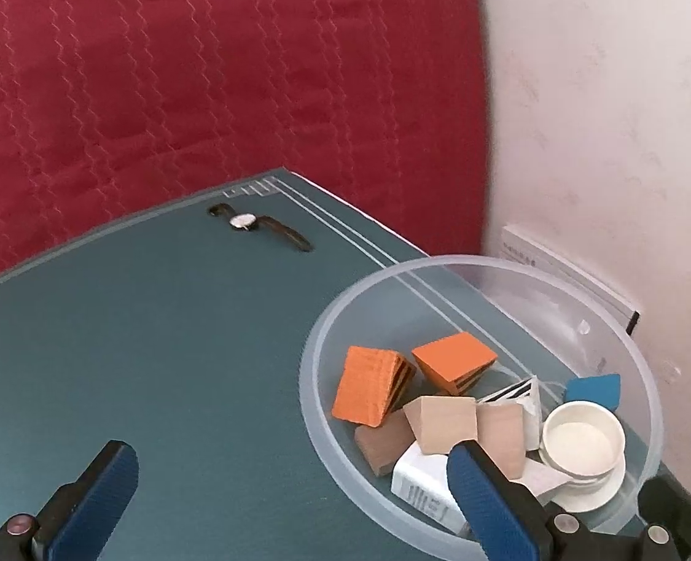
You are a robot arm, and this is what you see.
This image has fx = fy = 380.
From the lens, the surface at (78,440) is about 191 mm away.
Between the surface at (88,396) and the surface at (599,398), the nearer to the camera turns out to be the surface at (599,398).
Along the optical axis, the surface at (529,96) is offset behind the surface at (459,445) by 585 mm.
The real-world distance between the surface at (566,355) and the surface at (459,445) is approximately 190 mm.
In the comparison between the surface at (546,212) and the surface at (566,355), the closer to the camera is the surface at (566,355).
The Euclidean distance from the surface at (78,440) to the surface at (88,396) measures 41 mm.
